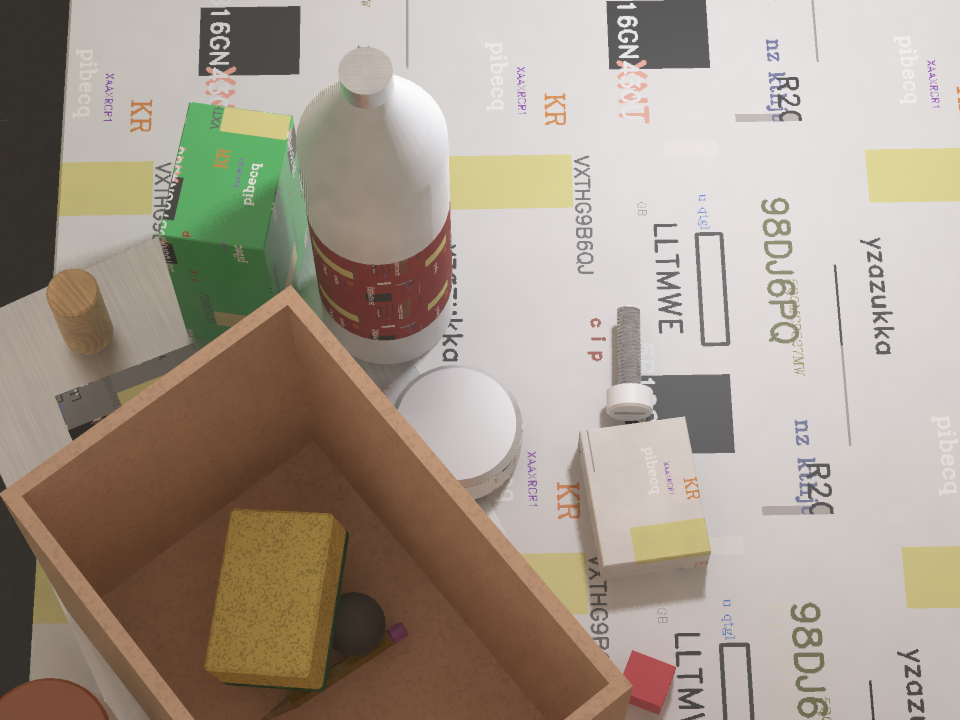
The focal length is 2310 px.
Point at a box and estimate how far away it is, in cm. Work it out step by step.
Position in the image: (643, 498)
Edges: (631, 424), (656, 571)
Size in the image = sqrt((656 - 631)^2 + (571 - 424)^2) = 149 px
Actual size ≈ 9.6 cm
Depth = focal length * actual size / size in the image = 2310 * 9.6 / 149 = 148.8 cm
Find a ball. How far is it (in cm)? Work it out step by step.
Position in the image: (358, 624)
Edges: (355, 656), (365, 594)
Size in the image = sqrt((365 - 355)^2 + (656 - 594)^2) = 63 px
Actual size ≈ 3.9 cm
Depth = focal length * actual size / size in the image = 2310 * 3.9 / 63 = 143.0 cm
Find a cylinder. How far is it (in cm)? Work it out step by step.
Position in the image: (80, 311)
Edges: (56, 320), (104, 302)
Size in the image = sqrt((104 - 56)^2 + (320 - 302)^2) = 51 px
Actual size ≈ 3.2 cm
Depth = focal length * actual size / size in the image = 2310 * 3.2 / 51 = 144.9 cm
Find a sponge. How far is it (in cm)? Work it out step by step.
Position in the image: (277, 600)
Edges: (263, 687), (290, 511)
Size in the image = sqrt((290 - 263)^2 + (687 - 511)^2) = 178 px
Actual size ≈ 10.7 cm
Depth = focal length * actual size / size in the image = 2310 * 10.7 / 178 = 138.9 cm
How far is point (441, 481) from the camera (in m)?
1.268
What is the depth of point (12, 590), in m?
2.340
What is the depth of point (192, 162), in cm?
141.7
